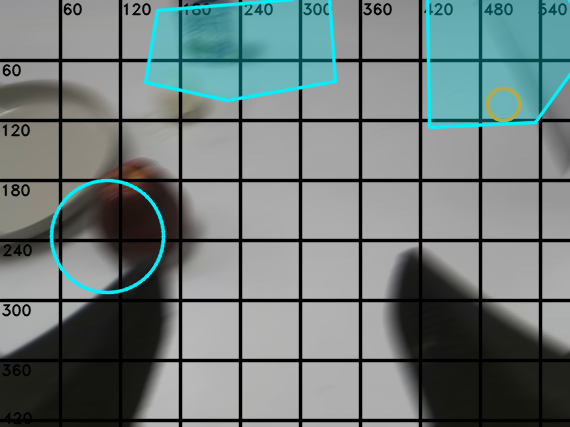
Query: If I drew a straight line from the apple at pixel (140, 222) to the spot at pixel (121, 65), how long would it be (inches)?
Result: about 13 in
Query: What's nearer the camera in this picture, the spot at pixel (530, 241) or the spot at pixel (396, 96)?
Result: the spot at pixel (530, 241)
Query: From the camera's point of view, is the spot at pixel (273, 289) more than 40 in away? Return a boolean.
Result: false
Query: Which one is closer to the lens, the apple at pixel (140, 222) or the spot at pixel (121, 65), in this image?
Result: the apple at pixel (140, 222)
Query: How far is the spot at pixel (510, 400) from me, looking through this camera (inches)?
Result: about 3 in
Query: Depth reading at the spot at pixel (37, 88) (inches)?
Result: about 20 in
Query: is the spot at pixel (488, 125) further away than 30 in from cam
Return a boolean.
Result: false
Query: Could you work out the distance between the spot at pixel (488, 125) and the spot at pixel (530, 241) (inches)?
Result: about 6 in
